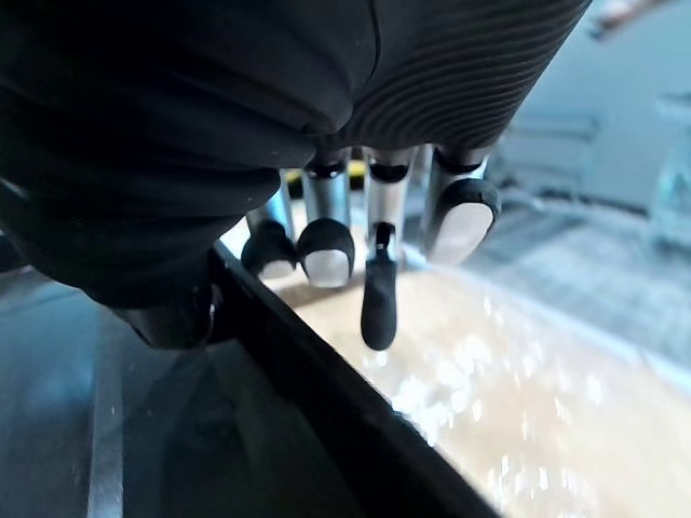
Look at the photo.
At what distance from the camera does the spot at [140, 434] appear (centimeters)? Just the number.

11.2

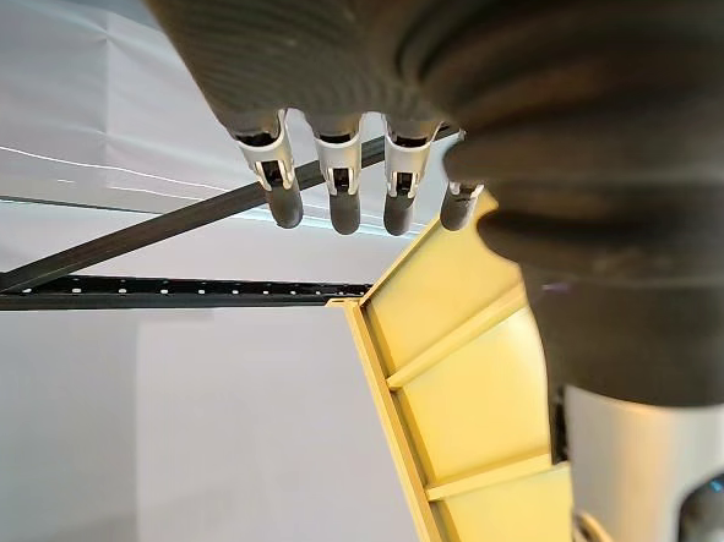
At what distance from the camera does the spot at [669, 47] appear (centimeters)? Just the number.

4.0

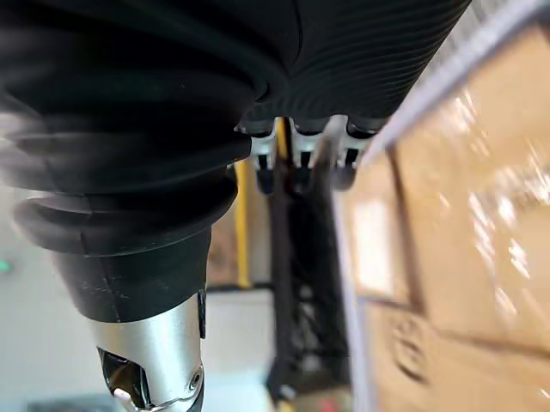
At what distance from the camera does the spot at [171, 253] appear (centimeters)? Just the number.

6.5

